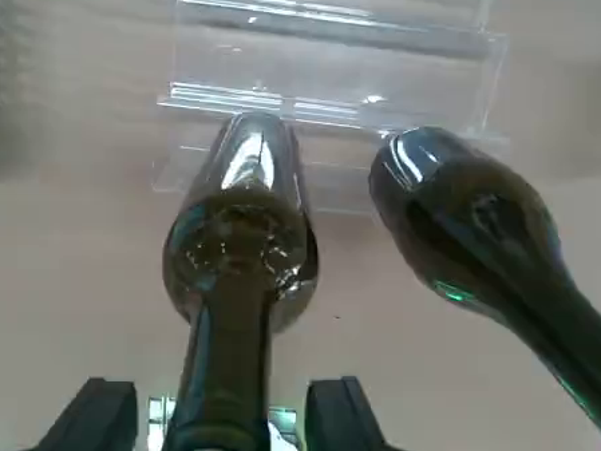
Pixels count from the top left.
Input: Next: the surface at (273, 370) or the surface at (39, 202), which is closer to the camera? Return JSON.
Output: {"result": "surface at (39, 202)"}
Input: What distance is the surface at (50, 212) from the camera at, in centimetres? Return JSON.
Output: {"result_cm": 57.6}
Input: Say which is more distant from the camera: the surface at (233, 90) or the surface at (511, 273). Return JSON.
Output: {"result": "surface at (233, 90)"}
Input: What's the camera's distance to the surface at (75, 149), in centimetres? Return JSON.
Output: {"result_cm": 55.3}
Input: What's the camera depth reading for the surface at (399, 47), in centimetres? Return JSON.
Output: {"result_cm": 54.0}
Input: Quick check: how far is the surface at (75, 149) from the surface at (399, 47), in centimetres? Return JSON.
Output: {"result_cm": 36.2}
